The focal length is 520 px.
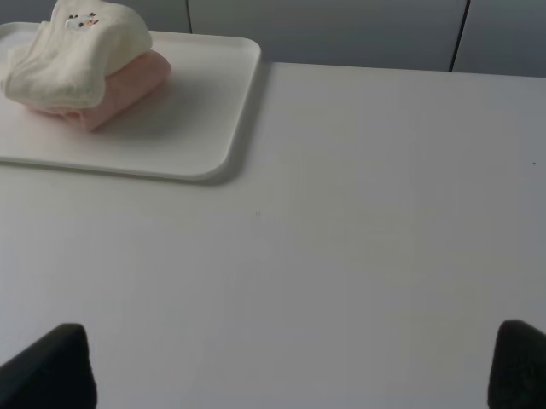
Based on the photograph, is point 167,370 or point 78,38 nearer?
point 167,370

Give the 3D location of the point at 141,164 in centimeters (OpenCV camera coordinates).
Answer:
(-12.4, -3.9, 48.5)

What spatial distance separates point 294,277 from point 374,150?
6.36 inches

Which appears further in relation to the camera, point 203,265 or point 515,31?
point 515,31

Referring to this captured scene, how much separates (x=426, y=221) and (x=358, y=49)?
29.6 centimetres

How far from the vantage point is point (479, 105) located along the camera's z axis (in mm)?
530

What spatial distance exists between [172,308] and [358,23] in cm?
41.3

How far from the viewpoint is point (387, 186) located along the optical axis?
455 millimetres

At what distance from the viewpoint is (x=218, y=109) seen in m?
0.54

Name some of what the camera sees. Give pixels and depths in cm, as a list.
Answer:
- tray (197, 137): 50.8 cm
- pink towel (129, 85): 50.9 cm
- cream towel (72, 55): 46.4 cm

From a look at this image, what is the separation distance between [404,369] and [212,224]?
18.6 centimetres

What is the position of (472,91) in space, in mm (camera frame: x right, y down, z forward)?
(205, -119, 545)

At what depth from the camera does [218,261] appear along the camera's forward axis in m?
0.40

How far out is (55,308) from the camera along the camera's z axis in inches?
14.90

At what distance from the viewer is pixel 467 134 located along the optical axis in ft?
1.64

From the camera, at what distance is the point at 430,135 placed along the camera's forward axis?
0.50m

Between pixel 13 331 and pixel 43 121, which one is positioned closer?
pixel 13 331

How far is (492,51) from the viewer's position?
61.1 cm
